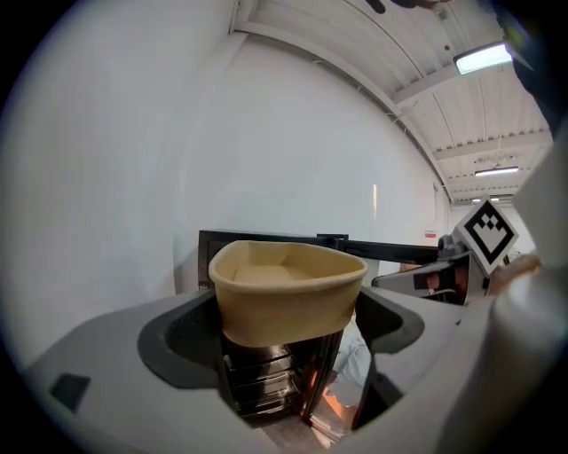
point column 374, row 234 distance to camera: 101.8 cm
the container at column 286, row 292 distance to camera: 6.8 cm
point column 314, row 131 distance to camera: 78.7 cm
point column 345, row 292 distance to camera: 7.8 cm
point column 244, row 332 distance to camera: 6.8 cm
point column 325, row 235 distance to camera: 41.2 cm
